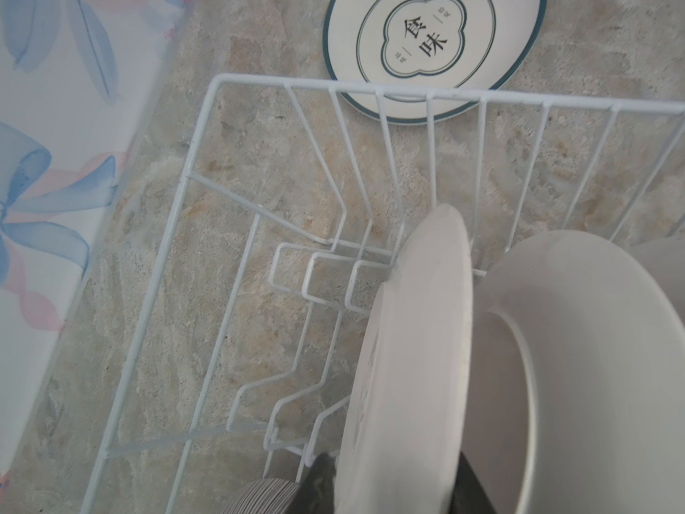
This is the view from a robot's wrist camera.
Tell me the distance between the camera and the pinkish striped ribbed bowl near (255, 511).
(1) 118 millimetres
(2) 204 millimetres
2
How far into the scene is pixel (261, 27), counting from the camera?
(1) 369 millimetres
(2) 782 millimetres
(3) 1658 millimetres
1
camera to pixel (338, 484) distance pls
(1) 232 millimetres
(2) 125 millimetres
(3) 431 millimetres
2
What's farther from the viewpoint: pixel (60, 194) or pixel (139, 504)?
(1) pixel (139, 504)
(2) pixel (60, 194)
2
